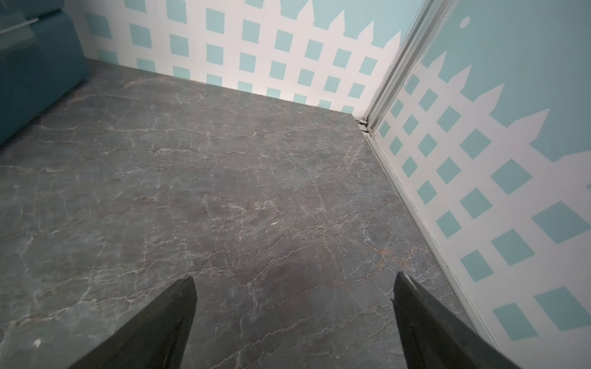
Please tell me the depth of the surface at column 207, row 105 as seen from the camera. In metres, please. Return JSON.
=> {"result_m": 0.343}
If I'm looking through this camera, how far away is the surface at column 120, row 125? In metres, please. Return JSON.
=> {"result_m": 0.261}
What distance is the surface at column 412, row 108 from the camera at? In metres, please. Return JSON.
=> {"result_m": 0.415}
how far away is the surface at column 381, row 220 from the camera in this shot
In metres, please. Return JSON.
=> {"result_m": 0.274}
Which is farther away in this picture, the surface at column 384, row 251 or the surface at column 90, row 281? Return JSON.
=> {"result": "surface at column 384, row 251"}
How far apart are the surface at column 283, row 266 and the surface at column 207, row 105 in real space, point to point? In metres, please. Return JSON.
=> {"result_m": 0.274}
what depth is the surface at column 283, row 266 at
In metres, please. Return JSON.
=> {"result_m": 0.198}
